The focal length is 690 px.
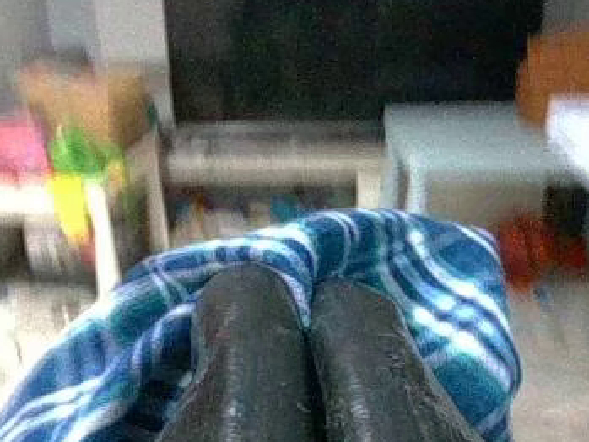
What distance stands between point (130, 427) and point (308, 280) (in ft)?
0.108

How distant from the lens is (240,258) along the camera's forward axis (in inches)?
4.19

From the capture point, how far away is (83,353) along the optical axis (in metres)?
0.110

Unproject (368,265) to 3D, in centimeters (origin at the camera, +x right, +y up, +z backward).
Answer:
(1.3, -0.8, -11.9)

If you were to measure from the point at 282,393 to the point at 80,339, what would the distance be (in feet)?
0.197

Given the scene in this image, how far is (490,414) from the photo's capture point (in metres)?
0.112

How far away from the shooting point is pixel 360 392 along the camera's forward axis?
66 millimetres

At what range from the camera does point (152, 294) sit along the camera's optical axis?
0.362 feet

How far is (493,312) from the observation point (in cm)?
12.2

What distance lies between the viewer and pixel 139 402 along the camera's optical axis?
0.094 m

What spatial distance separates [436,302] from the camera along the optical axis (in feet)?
0.391

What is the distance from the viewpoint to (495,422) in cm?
11.3

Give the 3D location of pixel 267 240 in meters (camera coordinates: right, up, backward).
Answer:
(-0.004, -0.003, -0.108)

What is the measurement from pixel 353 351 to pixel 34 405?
2.37 inches

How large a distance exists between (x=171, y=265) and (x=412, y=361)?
0.178 ft

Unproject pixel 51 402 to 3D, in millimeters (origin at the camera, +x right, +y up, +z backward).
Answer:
(-38, -29, -103)
